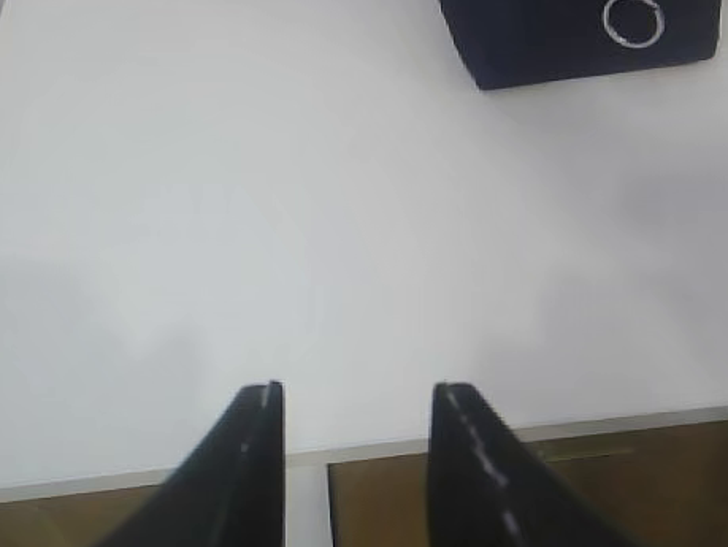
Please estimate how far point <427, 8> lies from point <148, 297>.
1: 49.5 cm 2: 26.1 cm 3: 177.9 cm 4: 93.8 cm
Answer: 2
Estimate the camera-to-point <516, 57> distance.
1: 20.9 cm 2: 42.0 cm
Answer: 2
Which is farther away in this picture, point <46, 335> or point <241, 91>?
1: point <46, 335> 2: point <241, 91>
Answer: 2
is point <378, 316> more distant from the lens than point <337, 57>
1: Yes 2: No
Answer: 2
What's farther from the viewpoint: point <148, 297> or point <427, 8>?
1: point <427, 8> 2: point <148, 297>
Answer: 1
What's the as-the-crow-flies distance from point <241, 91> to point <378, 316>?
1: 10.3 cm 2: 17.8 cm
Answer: 2
